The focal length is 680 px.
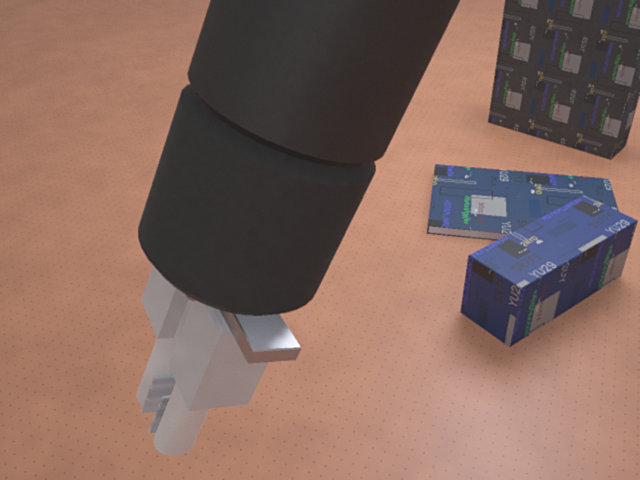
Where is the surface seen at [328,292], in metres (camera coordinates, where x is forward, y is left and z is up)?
(0.720, -0.009, -0.055)

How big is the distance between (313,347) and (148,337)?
6.38 inches

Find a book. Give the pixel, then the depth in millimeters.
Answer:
(503, 199), 847 millimeters

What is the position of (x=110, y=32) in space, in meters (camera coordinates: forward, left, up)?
(1.431, 0.439, 0.435)

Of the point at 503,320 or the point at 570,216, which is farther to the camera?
the point at 570,216

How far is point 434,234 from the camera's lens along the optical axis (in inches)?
31.74

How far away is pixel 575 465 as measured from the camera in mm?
540

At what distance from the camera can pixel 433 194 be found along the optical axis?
2.816 ft

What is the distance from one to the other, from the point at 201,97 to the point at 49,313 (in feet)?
1.877

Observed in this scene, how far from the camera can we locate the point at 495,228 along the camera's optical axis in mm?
794

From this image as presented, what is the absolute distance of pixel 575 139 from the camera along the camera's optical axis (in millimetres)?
972

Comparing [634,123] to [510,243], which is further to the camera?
[634,123]

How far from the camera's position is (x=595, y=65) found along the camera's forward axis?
90.6cm

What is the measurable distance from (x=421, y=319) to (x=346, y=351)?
89mm

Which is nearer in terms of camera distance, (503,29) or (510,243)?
(510,243)

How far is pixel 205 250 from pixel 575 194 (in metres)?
0.743

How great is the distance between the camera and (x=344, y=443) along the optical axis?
0.560 meters

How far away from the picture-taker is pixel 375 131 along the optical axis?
193 mm
